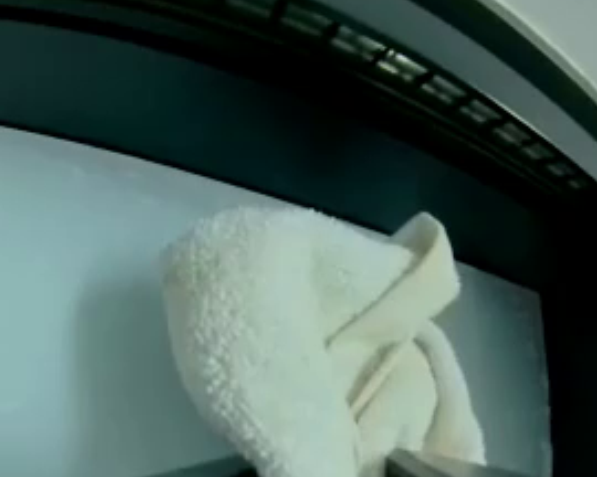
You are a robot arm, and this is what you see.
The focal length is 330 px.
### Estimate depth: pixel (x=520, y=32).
0.123m

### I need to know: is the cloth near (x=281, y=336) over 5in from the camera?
no

